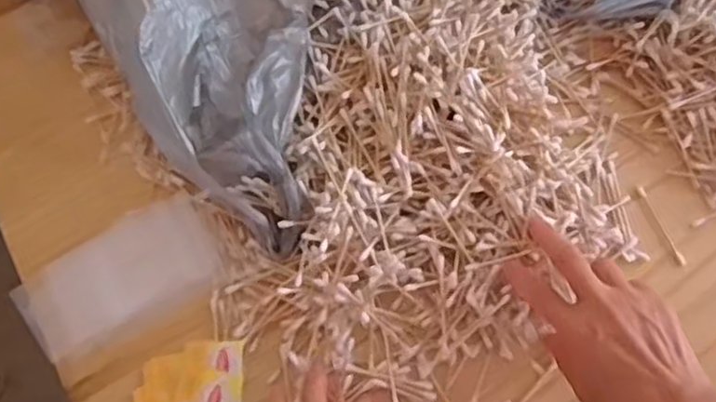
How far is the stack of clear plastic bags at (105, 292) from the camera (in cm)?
56.4
